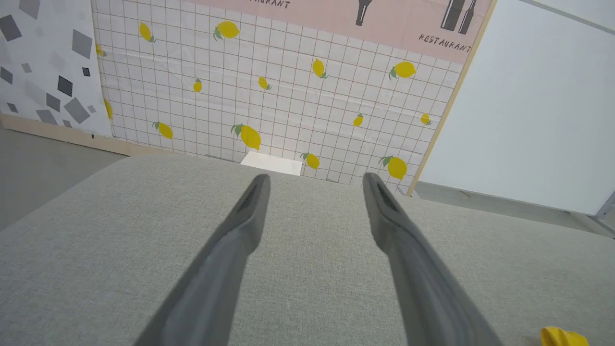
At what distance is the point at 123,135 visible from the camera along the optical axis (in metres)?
0.985

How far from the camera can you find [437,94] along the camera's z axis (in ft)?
2.668

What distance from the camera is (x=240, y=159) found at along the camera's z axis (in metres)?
0.990

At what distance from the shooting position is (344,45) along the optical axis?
765 mm

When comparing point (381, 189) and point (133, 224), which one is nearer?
point (381, 189)

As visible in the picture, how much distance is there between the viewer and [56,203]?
27.9cm

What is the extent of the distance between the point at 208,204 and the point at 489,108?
119.4cm

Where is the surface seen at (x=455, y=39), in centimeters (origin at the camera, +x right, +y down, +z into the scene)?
(47.6, -40.5, 73.6)

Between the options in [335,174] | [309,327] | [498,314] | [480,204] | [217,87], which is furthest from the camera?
[480,204]

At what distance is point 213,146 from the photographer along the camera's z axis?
0.973 meters

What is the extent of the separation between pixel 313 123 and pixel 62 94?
104.2cm

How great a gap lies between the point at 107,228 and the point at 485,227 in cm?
54.2

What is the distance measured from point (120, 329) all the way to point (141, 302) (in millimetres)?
23

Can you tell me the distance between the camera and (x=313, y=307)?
21.2 centimetres

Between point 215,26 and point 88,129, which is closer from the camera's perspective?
point 215,26

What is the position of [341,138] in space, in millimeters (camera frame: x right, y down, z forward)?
(133, -106, 911)

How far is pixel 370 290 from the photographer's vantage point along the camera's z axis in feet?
0.778

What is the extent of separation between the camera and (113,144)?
101.2 centimetres

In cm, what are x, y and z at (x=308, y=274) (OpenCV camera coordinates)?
(0.2, 11.3, 24.2)

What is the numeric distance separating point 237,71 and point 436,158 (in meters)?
0.962

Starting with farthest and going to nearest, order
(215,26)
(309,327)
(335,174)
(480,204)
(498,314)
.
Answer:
(480,204) > (335,174) > (215,26) > (498,314) > (309,327)

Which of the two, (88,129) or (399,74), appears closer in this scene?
(399,74)

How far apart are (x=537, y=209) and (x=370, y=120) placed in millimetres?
1155
